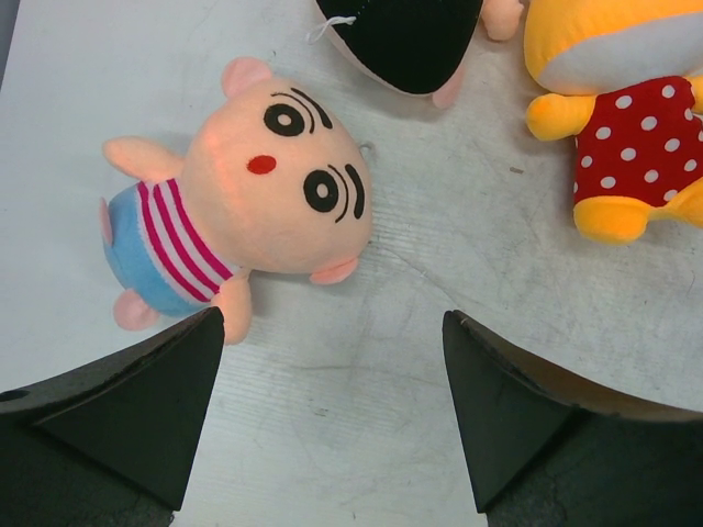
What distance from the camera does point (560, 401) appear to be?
0.073 meters

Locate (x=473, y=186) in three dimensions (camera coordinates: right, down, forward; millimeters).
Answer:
(93, -61, 321)

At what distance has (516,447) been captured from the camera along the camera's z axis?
0.084 meters

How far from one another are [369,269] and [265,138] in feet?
0.431

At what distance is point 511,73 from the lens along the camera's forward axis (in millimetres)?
321

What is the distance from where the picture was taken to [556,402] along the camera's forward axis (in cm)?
7.3

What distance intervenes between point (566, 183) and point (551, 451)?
0.978 ft

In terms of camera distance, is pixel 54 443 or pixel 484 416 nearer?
pixel 54 443

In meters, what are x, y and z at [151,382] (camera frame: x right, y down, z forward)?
(-0.044, 0.026, 0.096)

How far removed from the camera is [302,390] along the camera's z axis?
0.319 meters

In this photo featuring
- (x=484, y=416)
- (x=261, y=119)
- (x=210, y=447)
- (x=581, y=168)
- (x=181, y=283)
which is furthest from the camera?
(x=210, y=447)

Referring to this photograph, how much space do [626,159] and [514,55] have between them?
0.118 meters

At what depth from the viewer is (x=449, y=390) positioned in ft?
1.049

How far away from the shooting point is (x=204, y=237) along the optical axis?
0.798 feet

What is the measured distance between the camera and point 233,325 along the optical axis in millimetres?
263

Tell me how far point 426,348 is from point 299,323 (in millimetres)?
96

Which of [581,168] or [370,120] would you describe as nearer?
[581,168]

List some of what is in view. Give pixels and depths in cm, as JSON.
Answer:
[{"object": "yellow bear", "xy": [637, 132], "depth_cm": 26.0}, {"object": "boy doll", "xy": [258, 203], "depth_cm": 22.0}]
